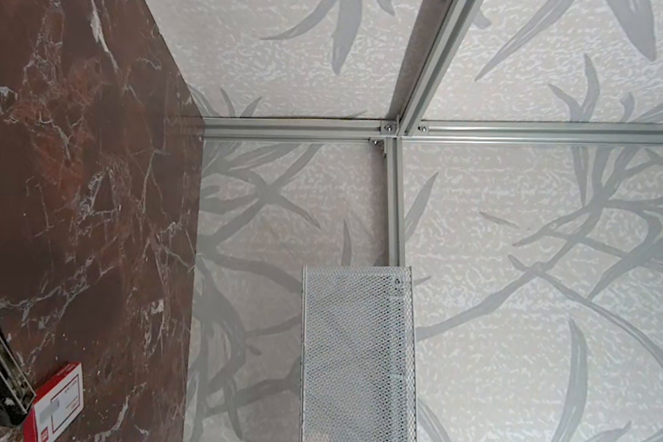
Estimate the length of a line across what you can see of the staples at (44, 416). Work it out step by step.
Actual size ≈ 6.6 cm
Edges: (24, 441), (81, 374)
Apparent size = √((81 − 24)² + (441 − 374)²) = 88 px
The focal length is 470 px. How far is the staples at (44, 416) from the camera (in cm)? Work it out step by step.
Distance from the camera = focal length × actual size ÷ apparent size = 470 × 6.6 ÷ 88 = 35.2 cm
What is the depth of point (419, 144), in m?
0.913
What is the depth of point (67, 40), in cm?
38.8
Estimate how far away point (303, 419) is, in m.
0.733
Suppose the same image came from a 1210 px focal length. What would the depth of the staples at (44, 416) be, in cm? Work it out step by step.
Distance from the camera = focal length × actual size ÷ apparent size = 1210 × 6.6 ÷ 88 = 90.8 cm
